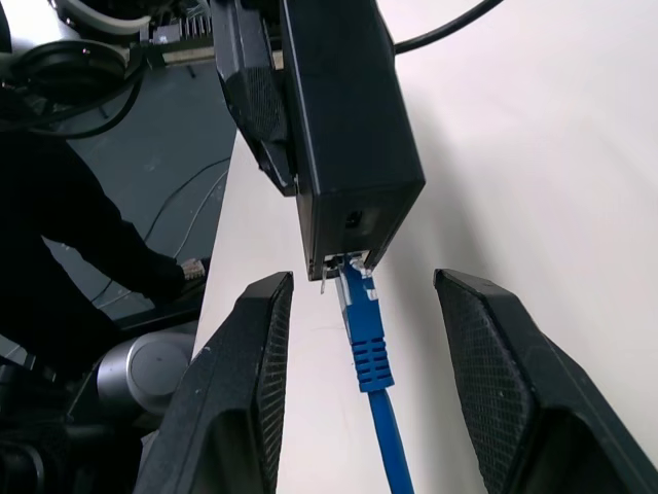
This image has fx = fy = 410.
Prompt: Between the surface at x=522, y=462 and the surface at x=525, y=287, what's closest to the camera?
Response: surface at x=522, y=462

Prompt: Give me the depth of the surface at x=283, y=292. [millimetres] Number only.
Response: 85

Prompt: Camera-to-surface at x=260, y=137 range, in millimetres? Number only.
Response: 97

